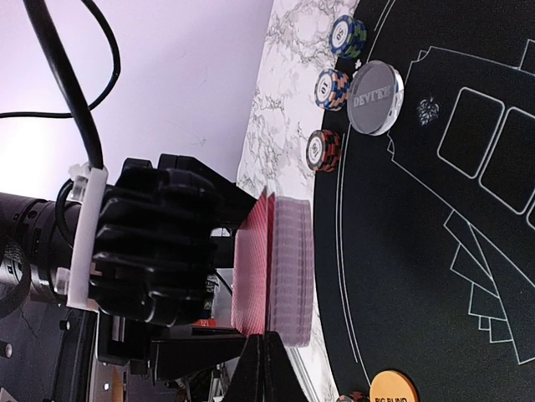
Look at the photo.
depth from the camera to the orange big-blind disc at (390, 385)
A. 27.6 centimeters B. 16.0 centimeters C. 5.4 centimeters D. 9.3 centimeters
B. 16.0 centimeters
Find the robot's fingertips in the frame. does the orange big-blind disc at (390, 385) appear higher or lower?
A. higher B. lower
B. lower
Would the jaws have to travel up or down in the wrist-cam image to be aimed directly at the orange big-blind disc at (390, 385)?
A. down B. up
A. down
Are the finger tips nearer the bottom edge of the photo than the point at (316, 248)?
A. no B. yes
B. yes
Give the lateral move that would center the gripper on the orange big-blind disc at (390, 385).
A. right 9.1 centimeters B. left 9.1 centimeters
A. right 9.1 centimeters
